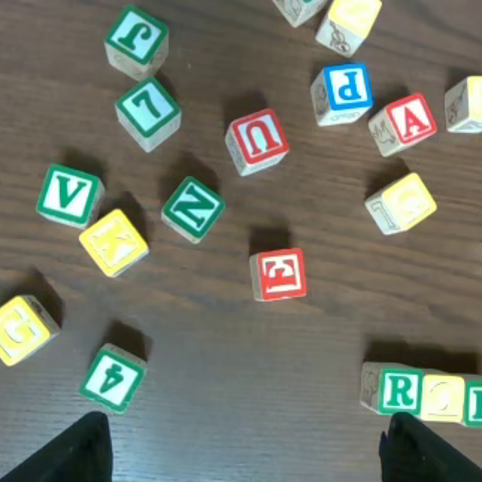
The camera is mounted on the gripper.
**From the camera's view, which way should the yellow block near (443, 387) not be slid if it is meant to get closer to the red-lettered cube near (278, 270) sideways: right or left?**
right

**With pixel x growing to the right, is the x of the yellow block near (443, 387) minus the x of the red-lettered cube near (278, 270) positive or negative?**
positive

